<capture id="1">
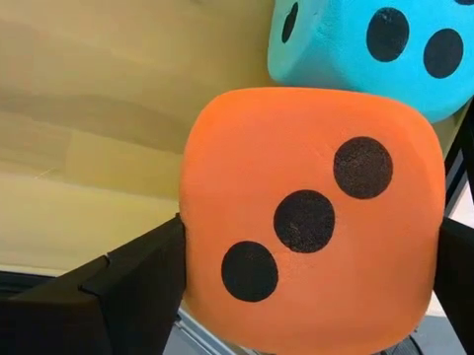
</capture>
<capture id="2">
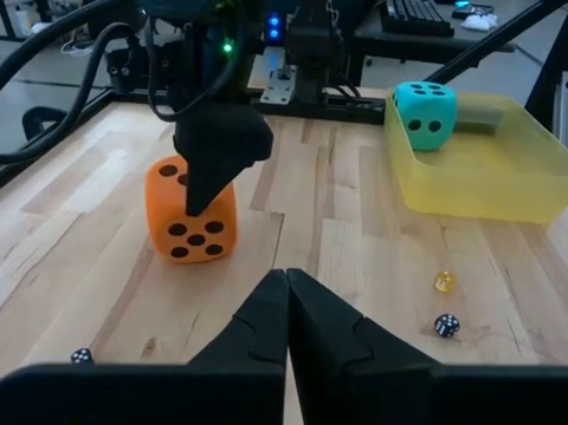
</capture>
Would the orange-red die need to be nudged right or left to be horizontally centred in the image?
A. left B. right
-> B
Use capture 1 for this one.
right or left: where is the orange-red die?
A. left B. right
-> B
